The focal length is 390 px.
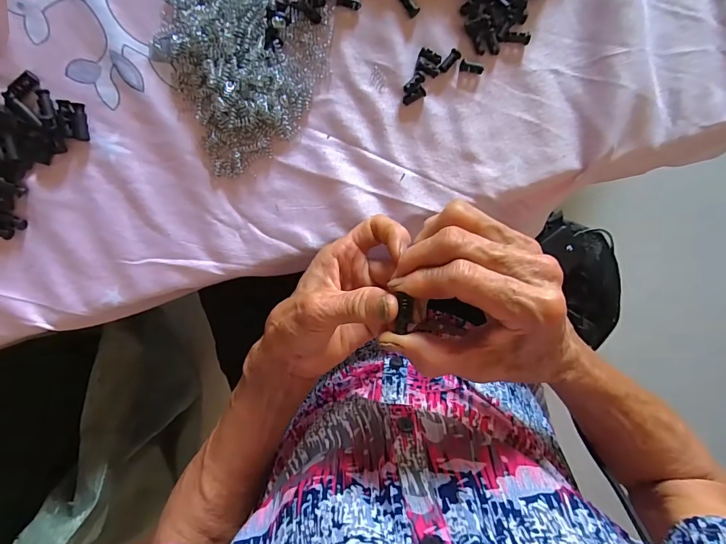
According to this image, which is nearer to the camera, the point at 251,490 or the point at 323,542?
the point at 323,542

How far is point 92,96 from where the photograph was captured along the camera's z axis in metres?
0.266

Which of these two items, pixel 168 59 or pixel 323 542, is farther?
pixel 168 59

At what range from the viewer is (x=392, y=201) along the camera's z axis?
0.293 meters

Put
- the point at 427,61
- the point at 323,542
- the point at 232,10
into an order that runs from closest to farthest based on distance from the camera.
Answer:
the point at 323,542
the point at 232,10
the point at 427,61

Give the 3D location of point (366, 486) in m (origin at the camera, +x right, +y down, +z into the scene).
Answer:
(0.002, 0.144, 0.261)

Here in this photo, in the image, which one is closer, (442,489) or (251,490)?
(442,489)

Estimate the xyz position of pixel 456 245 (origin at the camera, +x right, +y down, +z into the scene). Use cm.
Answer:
(4.8, -1.3, 19.9)

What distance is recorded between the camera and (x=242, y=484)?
307 mm

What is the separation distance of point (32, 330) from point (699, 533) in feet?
1.564

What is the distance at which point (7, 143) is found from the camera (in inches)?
9.92

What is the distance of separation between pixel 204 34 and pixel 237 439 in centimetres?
29.0

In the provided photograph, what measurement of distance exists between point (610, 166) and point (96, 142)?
0.562 m

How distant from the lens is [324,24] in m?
0.270

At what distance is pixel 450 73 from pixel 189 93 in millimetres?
188

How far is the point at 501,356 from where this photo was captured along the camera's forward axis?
21.6 cm

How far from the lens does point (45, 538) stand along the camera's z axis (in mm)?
344

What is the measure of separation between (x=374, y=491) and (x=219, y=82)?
0.959ft

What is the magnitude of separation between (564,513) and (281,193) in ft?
0.922

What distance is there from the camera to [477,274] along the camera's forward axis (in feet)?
0.638

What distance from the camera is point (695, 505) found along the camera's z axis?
0.291 metres

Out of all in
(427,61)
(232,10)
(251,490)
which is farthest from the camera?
(251,490)

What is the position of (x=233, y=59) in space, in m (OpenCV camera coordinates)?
(-0.088, -0.144, 0.257)
